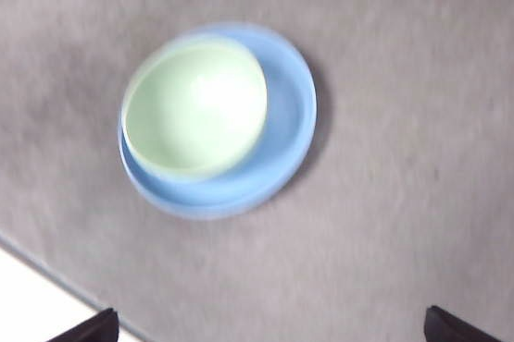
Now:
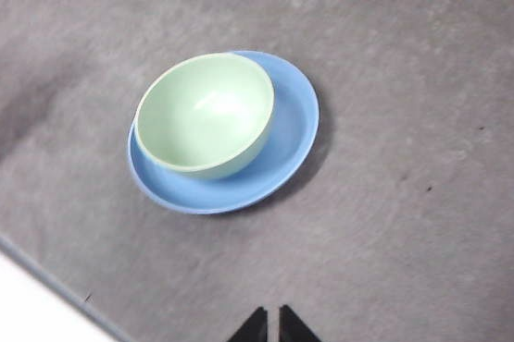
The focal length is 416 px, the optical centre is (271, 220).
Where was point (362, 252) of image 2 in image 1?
[368, 245]
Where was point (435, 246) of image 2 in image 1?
[442, 236]
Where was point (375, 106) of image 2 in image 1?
[378, 81]
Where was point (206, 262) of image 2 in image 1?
[212, 261]
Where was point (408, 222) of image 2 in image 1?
[415, 211]
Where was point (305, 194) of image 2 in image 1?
[307, 184]
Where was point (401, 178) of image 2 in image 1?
[407, 163]
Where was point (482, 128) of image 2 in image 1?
[492, 102]
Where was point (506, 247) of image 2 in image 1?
out of view
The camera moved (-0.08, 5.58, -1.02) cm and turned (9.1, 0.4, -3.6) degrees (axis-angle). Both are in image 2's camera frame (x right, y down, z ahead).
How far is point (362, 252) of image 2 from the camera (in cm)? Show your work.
Match in image 1: (368, 245)
Lens distortion: small
Without the rotation = (368, 245) rotated by (-9.1, -0.4, 3.6) degrees = (363, 319)
Parallax in y = 319 - 252 = 67 px
Pixels from centre = 319 - 220 = 99 px
Depth = (focal length * move down - pixels from centre * move ahead) / parallax = (416 * 5.58 - 99 * (-1.02)) / 67 = (2321.28 - (-100.98)) / 67 = 2422.26 / 67 = 36.2 cm
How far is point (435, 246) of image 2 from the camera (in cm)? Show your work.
Match in image 1: (442, 236)
Lens distortion: small
Without the rotation = (442, 236) rotated by (-9.1, -0.4, 3.6) degrees = (439, 314)
Parallax in y = 314 - 246 = 68 px
Pixels from centre = 314 - 220 = 94 px
Depth = (focal length * move down - pixels from centre * move ahead) / parallax = (416 * 5.58 - 94 * (-1.02)) / 68 = (2321.28 - (-95.88)) / 68 = 2417.16 / 68 = 35.5 cm
